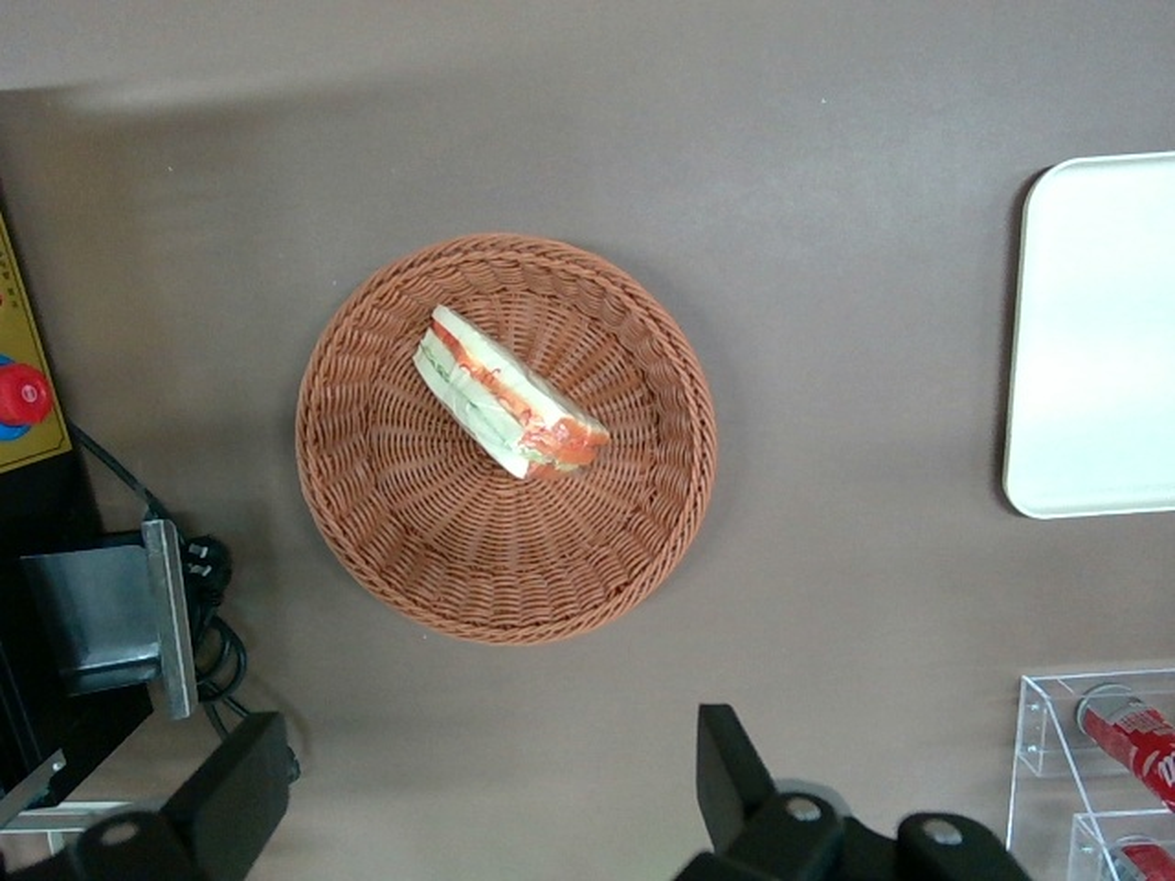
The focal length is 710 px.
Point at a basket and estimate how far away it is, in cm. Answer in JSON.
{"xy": [483, 555], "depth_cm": 55.4}
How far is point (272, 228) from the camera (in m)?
0.511
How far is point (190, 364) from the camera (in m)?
0.533
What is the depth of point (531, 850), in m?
0.634
